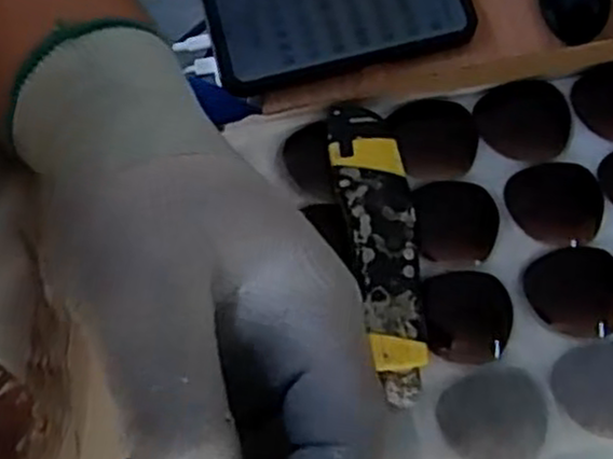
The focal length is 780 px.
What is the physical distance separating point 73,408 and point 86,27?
0.130 metres

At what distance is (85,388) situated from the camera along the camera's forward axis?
0.277m

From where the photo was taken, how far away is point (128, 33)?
238mm

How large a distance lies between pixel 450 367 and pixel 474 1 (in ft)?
0.768

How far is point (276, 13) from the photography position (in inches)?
19.28

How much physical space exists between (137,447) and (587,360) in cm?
30.4

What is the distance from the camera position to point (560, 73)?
1.487 feet

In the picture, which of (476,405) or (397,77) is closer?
(476,405)

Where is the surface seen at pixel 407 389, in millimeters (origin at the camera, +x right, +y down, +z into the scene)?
(52, 81, 408)

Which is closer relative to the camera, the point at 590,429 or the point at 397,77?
the point at 590,429

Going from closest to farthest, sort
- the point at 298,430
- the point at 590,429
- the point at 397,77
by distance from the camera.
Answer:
the point at 298,430, the point at 590,429, the point at 397,77

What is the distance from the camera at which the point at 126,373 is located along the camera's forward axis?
18.3cm

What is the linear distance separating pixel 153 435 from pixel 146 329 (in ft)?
0.078

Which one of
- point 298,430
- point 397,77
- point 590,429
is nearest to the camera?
point 298,430

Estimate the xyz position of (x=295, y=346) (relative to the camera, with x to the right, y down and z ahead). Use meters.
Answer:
(-0.003, 0.028, 0.196)

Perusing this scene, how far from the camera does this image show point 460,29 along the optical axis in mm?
486

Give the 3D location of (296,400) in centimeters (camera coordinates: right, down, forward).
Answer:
(-0.2, 4.2, 19.7)

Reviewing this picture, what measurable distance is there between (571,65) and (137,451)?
36.0 cm

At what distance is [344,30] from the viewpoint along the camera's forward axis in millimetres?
485

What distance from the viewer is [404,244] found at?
418 mm

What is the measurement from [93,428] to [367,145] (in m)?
0.218

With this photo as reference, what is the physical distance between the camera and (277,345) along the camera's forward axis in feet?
0.646
